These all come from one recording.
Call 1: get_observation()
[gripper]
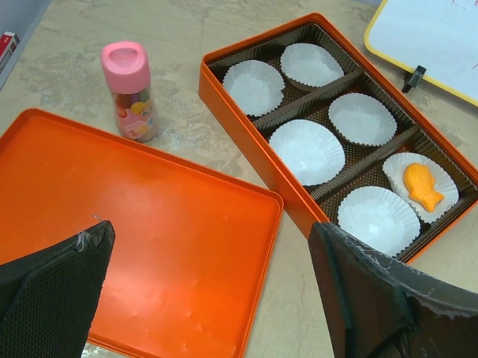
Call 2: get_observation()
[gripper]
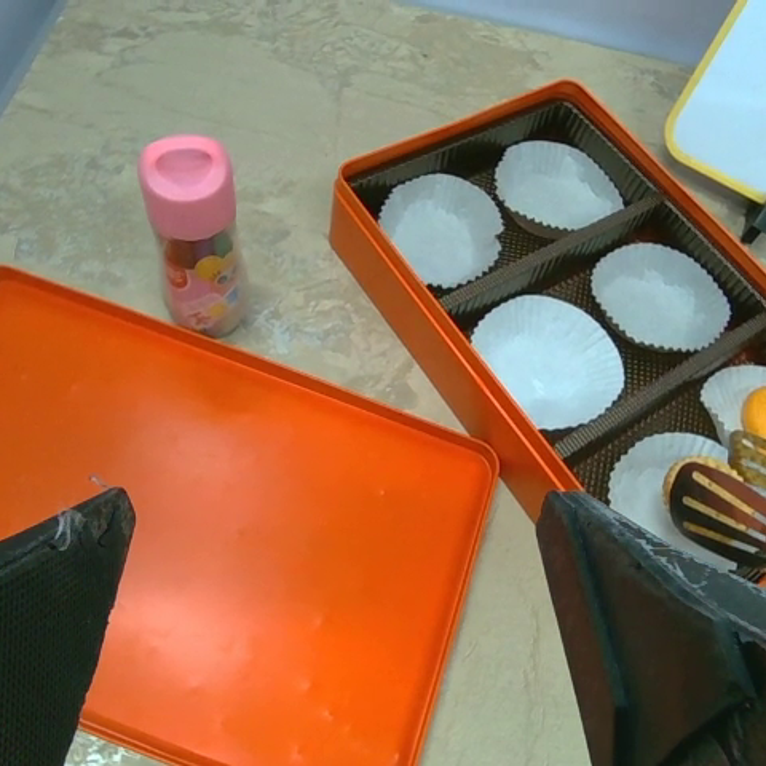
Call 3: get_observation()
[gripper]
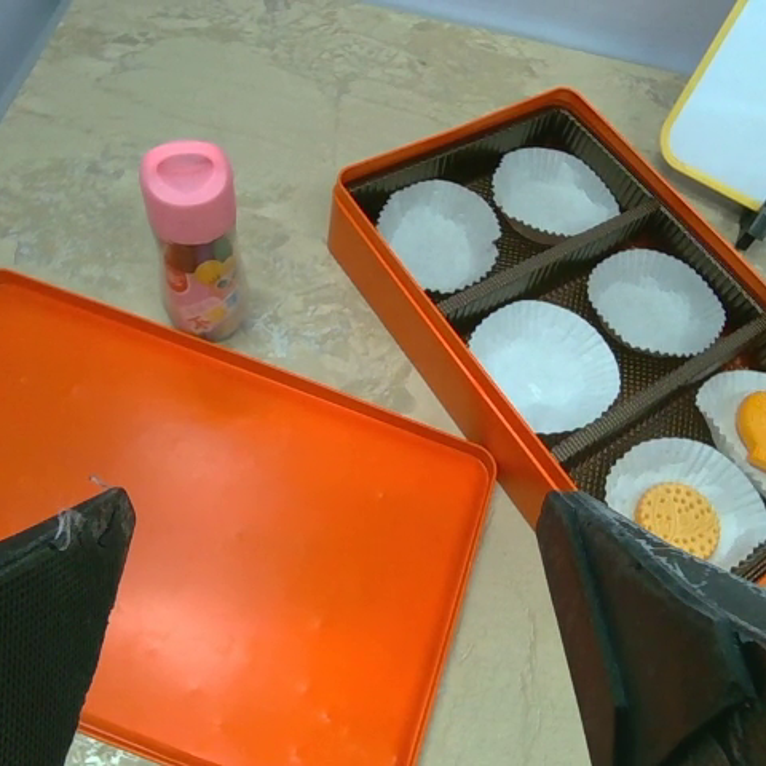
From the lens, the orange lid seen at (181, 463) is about 15in away.
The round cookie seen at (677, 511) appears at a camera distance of 15in.
